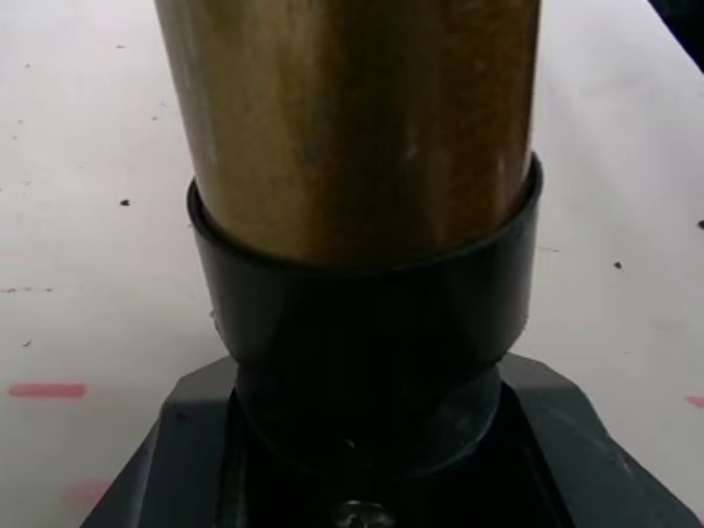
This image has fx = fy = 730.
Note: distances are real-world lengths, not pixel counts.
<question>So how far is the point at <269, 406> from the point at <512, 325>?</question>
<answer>2.4 cm</answer>
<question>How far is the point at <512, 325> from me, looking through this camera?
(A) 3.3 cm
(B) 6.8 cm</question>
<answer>B</answer>
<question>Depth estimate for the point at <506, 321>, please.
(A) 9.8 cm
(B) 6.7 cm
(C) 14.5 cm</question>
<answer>B</answer>
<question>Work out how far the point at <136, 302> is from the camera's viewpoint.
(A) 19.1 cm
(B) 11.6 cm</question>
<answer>B</answer>
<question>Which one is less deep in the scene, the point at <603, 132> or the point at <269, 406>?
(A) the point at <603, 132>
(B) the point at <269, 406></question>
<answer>B</answer>
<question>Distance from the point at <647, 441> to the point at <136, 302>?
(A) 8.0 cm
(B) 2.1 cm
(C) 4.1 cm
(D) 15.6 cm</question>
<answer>A</answer>
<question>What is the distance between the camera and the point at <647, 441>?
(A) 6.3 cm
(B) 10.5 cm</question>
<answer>B</answer>
